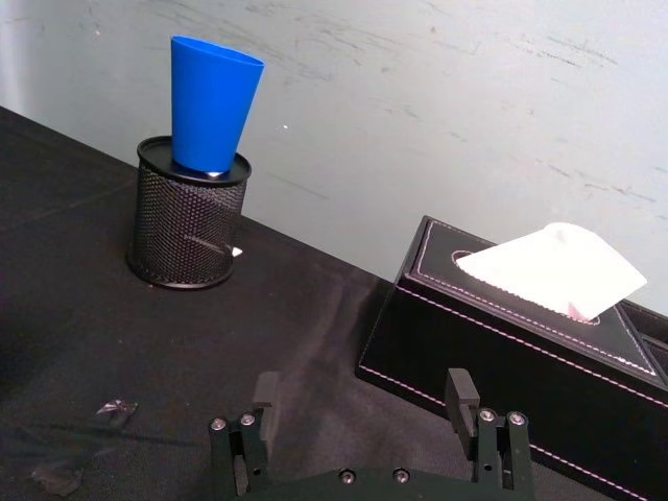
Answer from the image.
[request] More than 24 centimeters between the camera and the spot at (473, 420)? True or false?
[reply] False
[request] Depth comparison between the spot at (440, 416) and the spot at (371, 234): which is farther?
[reply] spot at (371, 234)
[request] Say how much deeper the spot at (420, 195) sits than the spot at (410, 461). Answer in centimetres. Just the number.
[reply] 40.6
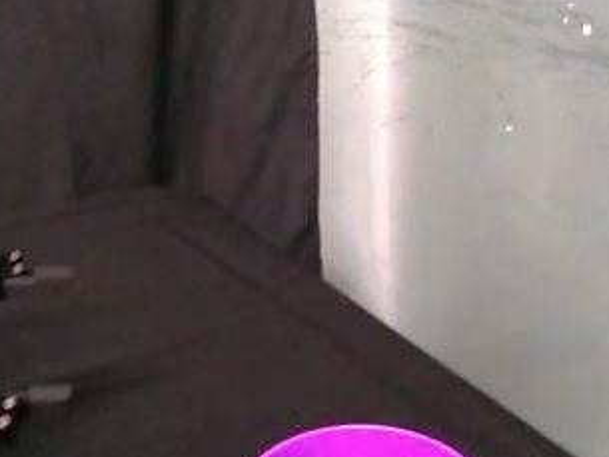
[request] More than 100 centimeters between the camera and the spot at (116, 82)? True or false?
[reply] False
[request] Depth comparison between the spot at (368, 78) and the spot at (34, 324): which is farther?
[reply] spot at (368, 78)
[request] Say how much deeper the spot at (382, 302) sits than the spot at (142, 16). Answer in centimetres. Just the number.
[reply] 31.6
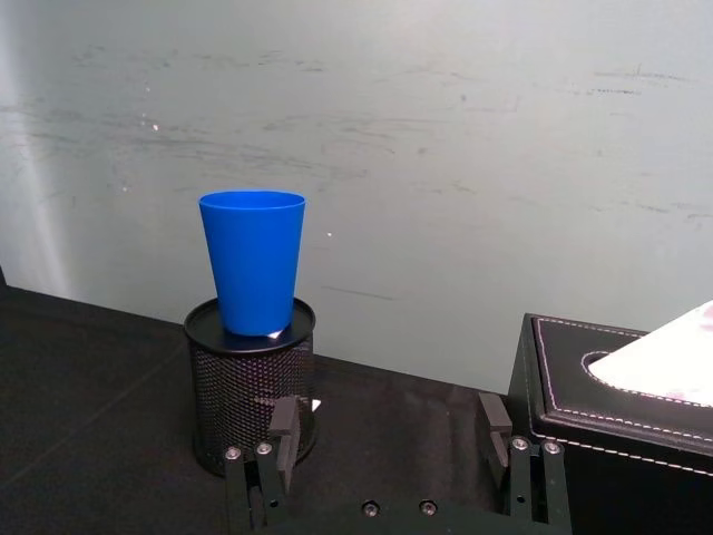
[request] More than 100 centimeters between the camera and the spot at (407, 32)? True or false?
[reply] False
[request] Depth comparison between the spot at (100, 76) and the spot at (472, 222): which is farther?
[reply] spot at (100, 76)
[request] Say how much deeper the spot at (153, 29) sits than the spot at (217, 468). Answer in centimetres. Just the number.
[reply] 39.0
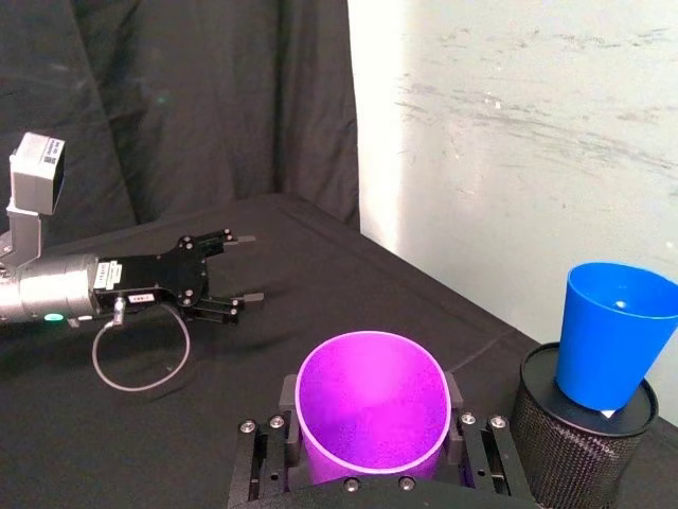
[request] More than 18 centimeters between the camera and the spot at (208, 410)? True or false?
[reply] True
[request] Depth comparison between the spot at (289, 158) and the spot at (609, 433): which is farther?
[reply] spot at (289, 158)
[request] Say how much deeper the spot at (132, 143) sits than the spot at (35, 206). Answer in centimetres. Just the number.
[reply] 44.4
